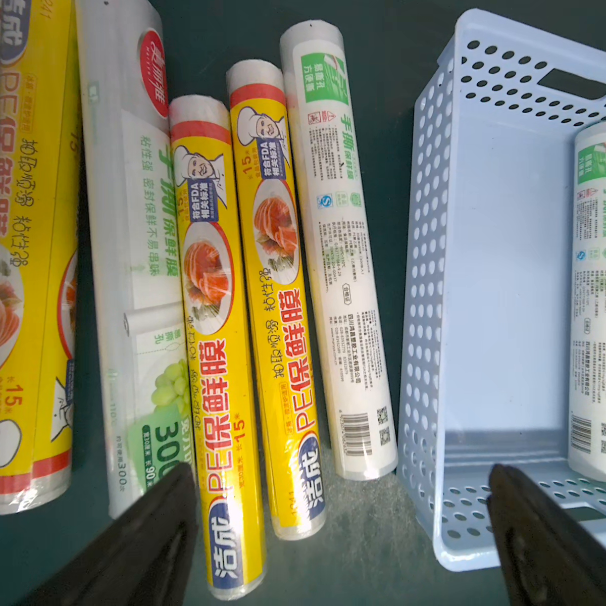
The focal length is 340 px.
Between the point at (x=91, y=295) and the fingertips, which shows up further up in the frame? the point at (x=91, y=295)
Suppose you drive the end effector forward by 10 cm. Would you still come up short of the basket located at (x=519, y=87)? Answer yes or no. yes
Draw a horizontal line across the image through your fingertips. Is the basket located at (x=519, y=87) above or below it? above
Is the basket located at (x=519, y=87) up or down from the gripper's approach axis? up
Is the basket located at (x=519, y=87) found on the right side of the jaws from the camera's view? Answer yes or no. yes
